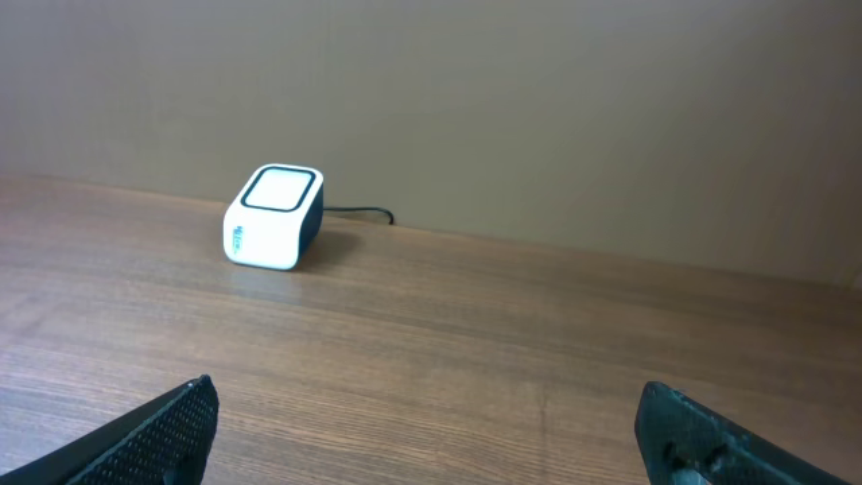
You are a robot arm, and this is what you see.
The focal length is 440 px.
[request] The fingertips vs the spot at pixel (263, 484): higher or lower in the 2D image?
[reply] higher
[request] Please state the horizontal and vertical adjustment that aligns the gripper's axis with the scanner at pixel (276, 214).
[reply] 6.7 inches to the left / 4.1 inches down
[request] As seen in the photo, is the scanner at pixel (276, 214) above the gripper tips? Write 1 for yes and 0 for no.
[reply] 1
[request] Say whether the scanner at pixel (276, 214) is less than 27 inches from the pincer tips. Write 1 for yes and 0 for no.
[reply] 1
